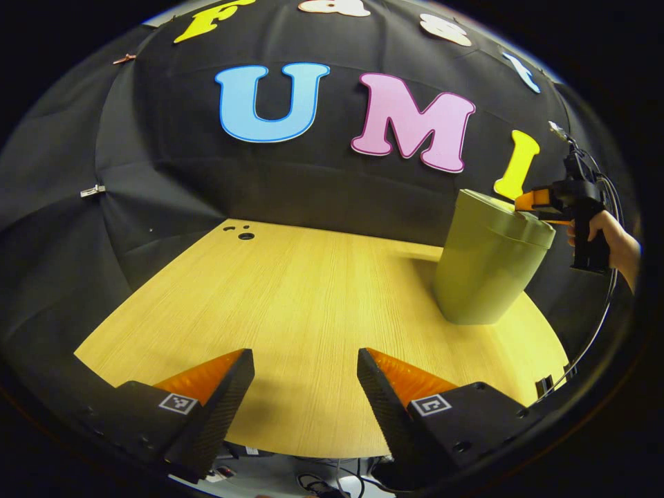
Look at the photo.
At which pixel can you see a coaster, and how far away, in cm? The camera can't see the coaster from here.
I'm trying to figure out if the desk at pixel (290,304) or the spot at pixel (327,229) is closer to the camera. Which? The desk at pixel (290,304)
